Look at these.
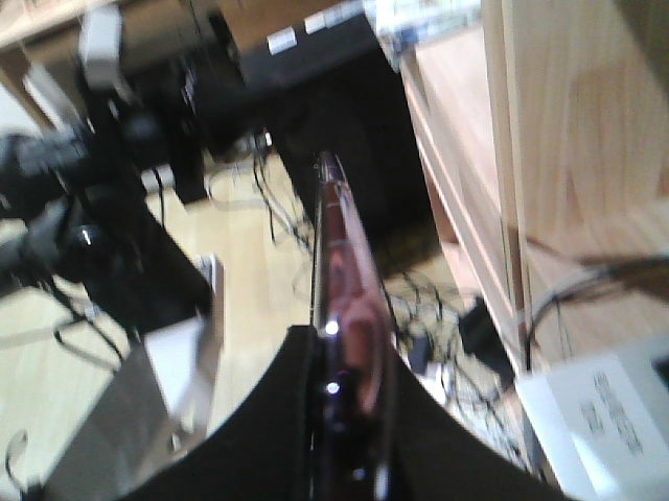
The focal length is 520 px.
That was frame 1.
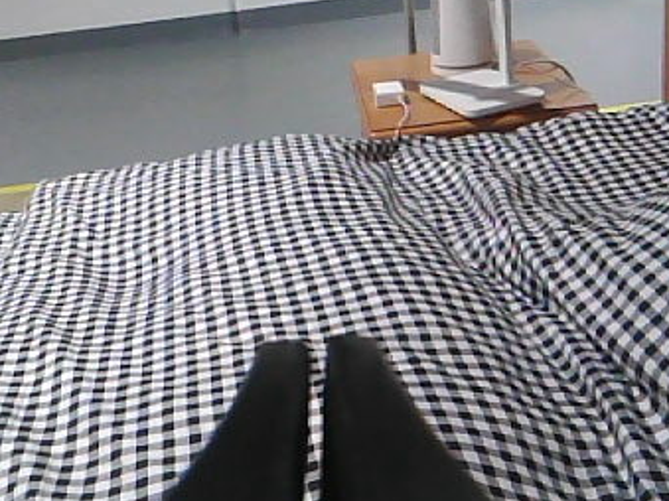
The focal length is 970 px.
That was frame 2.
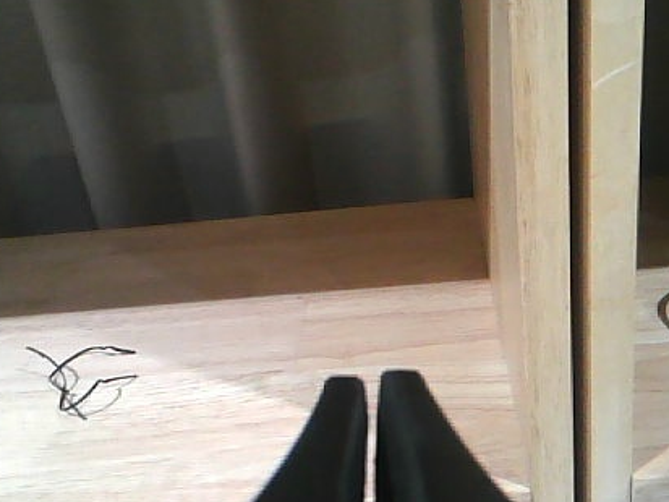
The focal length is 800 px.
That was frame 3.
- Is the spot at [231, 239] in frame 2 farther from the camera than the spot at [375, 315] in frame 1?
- Yes
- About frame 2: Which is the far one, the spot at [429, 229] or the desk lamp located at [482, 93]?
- The desk lamp located at [482, 93]
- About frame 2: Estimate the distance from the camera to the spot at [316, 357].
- ~0.108 metres
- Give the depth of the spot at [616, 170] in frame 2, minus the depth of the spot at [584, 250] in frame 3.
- 1.015 metres
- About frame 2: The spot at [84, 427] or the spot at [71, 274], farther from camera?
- The spot at [71, 274]
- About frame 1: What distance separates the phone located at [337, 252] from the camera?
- ~0.109 metres
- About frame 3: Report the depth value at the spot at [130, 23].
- ~0.636 metres
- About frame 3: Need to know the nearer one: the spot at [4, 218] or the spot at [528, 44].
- The spot at [528, 44]
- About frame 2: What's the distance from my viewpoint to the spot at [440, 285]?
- ~0.984 metres
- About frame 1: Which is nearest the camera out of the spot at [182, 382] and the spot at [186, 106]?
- The spot at [186, 106]
